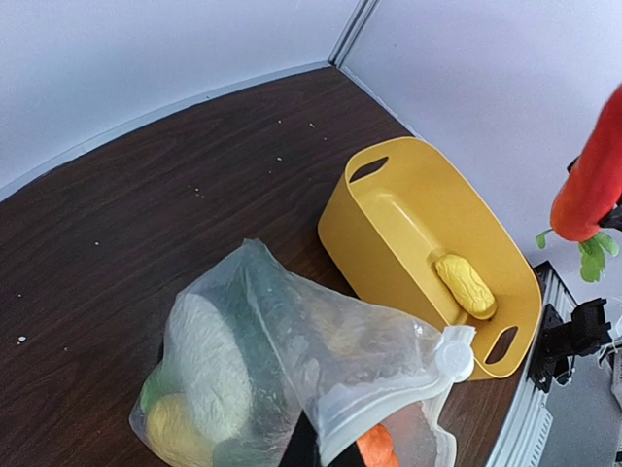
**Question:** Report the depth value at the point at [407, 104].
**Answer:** 67.6 cm, roughly.

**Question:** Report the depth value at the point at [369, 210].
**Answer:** 48.8 cm, roughly.

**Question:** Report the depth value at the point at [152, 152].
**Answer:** 39.4 cm, roughly.

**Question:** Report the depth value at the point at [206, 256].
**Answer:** 36.0 cm, roughly.

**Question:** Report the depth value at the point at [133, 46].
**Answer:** 32.2 cm, roughly.

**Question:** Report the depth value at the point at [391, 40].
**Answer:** 61.4 cm, roughly.

